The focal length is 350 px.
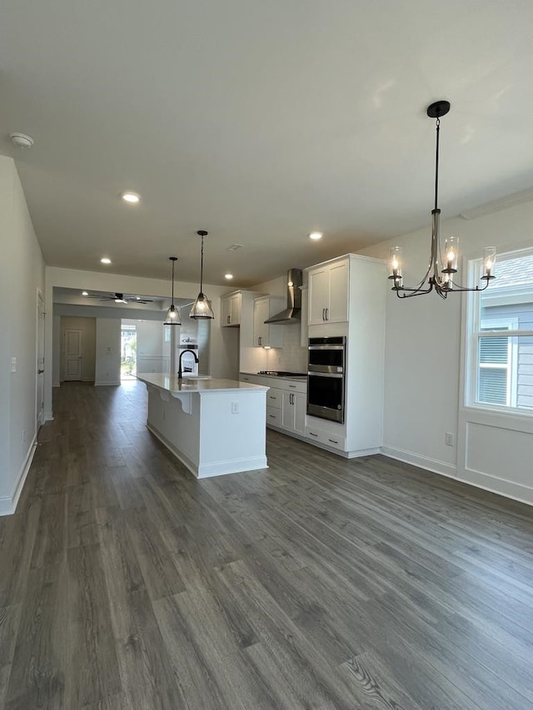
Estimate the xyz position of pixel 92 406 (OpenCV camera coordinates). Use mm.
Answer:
(-3849, 1144, 7750)

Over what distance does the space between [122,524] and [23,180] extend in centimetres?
292

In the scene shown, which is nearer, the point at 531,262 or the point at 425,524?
the point at 425,524

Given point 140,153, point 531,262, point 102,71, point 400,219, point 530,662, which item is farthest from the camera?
point 400,219

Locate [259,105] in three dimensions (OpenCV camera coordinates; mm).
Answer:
(-41, -1460, 2043)

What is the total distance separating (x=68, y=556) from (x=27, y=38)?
9.06 ft

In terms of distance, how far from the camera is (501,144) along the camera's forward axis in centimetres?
237

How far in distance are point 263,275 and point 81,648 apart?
228 inches

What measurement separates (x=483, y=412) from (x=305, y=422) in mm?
2228

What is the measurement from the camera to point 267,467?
387 cm

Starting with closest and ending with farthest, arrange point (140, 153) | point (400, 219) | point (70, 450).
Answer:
point (140, 153) → point (400, 219) → point (70, 450)

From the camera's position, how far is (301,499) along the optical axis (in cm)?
303

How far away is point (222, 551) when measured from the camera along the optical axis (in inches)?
88.0

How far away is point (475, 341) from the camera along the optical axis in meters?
3.51

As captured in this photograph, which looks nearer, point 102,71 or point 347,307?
point 102,71

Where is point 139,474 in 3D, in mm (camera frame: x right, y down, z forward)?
(-1311, 1229, 3609)

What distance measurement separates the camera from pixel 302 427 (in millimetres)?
4980

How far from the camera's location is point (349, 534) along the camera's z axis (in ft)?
8.09

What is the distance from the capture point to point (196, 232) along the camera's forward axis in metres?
4.23

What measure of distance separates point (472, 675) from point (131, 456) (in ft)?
12.2

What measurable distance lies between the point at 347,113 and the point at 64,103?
1.67 metres

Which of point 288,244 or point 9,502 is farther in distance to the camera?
point 288,244

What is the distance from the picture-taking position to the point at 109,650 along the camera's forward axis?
1.47 metres
